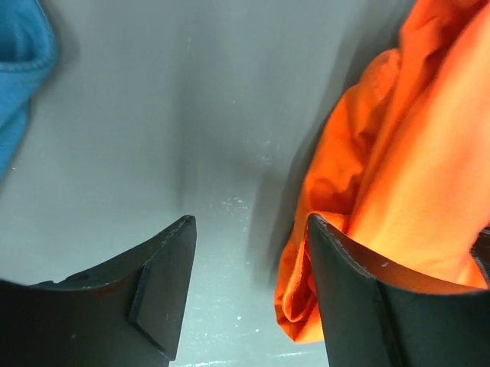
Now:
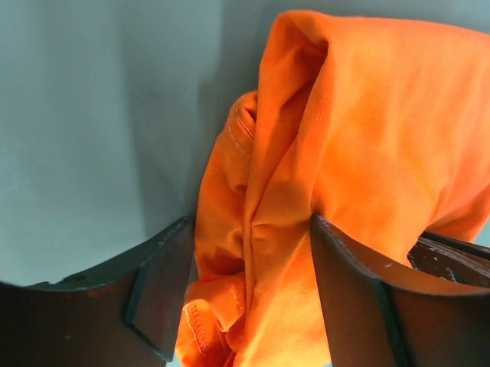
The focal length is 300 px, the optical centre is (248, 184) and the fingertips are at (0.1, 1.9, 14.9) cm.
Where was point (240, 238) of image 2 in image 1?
[355, 184]
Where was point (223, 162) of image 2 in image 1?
[350, 112]
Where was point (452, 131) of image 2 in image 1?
out of view
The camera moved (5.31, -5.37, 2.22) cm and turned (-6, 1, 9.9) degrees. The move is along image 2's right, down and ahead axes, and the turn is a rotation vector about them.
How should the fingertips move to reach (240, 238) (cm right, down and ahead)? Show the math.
In image 1: (355, 184)
Lens distortion: small
Without the rotation = (355, 184) rotated by (6, -1, -9.9) degrees = (346, 135)
Disparity in x = 346 - 240 = 106 px
Pixels from centre = 346 - 248 = 98 px
Depth = (focal length * move right - pixels from centre * move ahead) / disparity = (300 * 5.31 - 98 * 2.22) / 106 = (1593 - 217.56) / 106 = 1375.44 / 106 = 13.0 cm
Right of the camera = (x - centre x) * depth / focal length = (240 - 248) * 13.0 / 300 = -0.3 cm
Down from the camera = (y - centre y) * depth / focal length = (238 - 184) * 13.0 / 300 = 2.3 cm
From the fingertips = (right, down, depth) - fingertips = (-0.3, 2.3, 13.0) - (0.1, 1.9, 14.9) = (-0.4, 0.4, -1.9) cm
Between the fingers? maybe
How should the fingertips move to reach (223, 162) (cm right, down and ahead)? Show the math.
In image 1: (350, 112)
Lens distortion: small
Without the rotation = (350, 112) rotated by (6, -1, -9.9) degrees = (331, 62)
Disparity in x = 331 - 223 = 108 px
Pixels from centre = 331 - 248 = 83 px
Depth = (focal length * move right - pixels from centre * move ahead) / disparity = (300 * 5.31 - 83 * 2.22) / 108 = (1593 - 184.26) / 108 = 1408.74 / 108 = 13.0 cm
Right of the camera = (x - centre x) * depth / focal length = (223 - 248) * 13.0 / 300 = -1.1 cm
Down from the camera = (y - centre y) * depth / focal length = (162 - 184) * 13.0 / 300 = -1.0 cm
From the fingertips = (right, down, depth) - fingertips = (-1.1, -1.0, 13.0) - (0.1, 1.9, 14.9) = (-1.2, -2.9, -1.9) cm
Between the fingers? no
